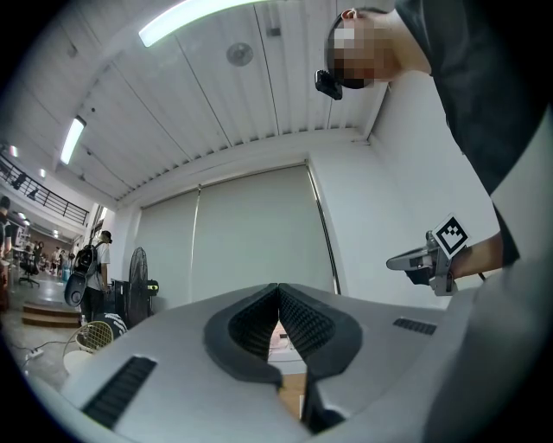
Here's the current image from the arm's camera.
- closer: the spot at pixel (329,180) or the spot at pixel (163,221): the spot at pixel (329,180)
- line length the spot at pixel (257,157) to the spot at pixel (202,152): 0.88 m
- measured depth of the spot at pixel (308,204): 1.61 m
- Euclidean distance the spot at pixel (163,221) to the spot at pixel (353,112): 3.40 m
- point-to-point distance the spot at pixel (171,302)–the spot at pixel (329,180): 2.67 m
